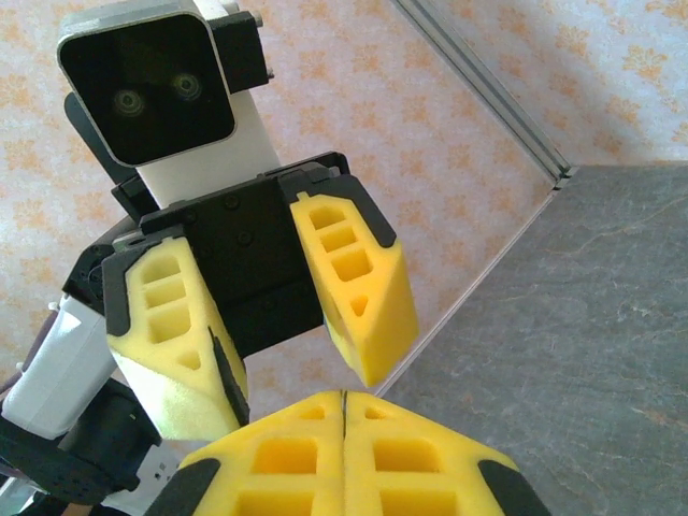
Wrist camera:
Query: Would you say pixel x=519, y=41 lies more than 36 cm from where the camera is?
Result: Yes.
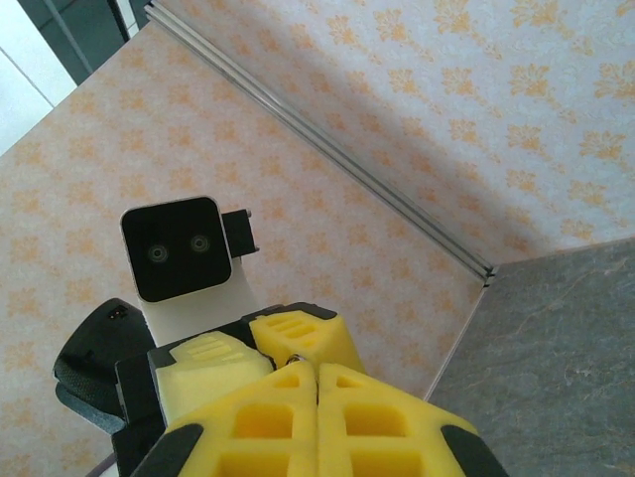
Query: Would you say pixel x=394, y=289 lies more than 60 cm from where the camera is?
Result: Yes.
